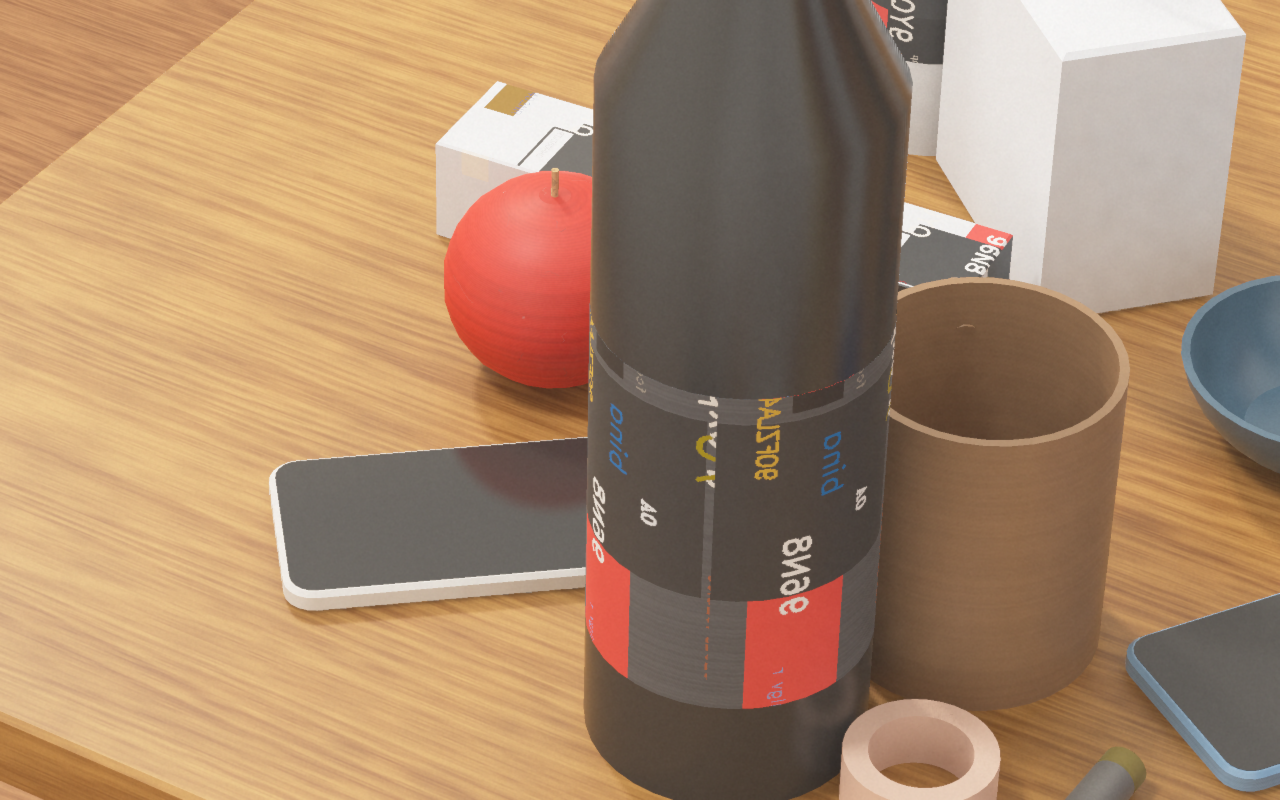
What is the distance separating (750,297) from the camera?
113.7 centimetres

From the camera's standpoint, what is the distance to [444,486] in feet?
4.462

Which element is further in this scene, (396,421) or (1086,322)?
(396,421)

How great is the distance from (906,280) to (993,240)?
39mm

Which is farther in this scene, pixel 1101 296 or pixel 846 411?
pixel 1101 296

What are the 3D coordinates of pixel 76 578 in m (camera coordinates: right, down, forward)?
(-0.180, 0.057, 1.332)

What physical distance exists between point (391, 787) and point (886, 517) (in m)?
0.170

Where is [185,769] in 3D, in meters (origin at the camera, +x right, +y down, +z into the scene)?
(-0.138, 0.112, 1.262)

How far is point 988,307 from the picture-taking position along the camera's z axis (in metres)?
1.298

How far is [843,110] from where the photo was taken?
43.94 inches

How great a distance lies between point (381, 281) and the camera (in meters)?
1.464

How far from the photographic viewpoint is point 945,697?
4.226 feet

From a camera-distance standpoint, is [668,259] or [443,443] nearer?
[668,259]

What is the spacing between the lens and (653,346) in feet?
3.800

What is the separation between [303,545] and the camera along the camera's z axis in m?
1.334

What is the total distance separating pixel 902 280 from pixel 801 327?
10.22 inches

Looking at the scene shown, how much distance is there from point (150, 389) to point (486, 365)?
0.377 ft

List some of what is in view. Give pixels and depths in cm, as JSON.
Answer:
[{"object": "mug", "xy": [996, 510], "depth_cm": 124.1}]
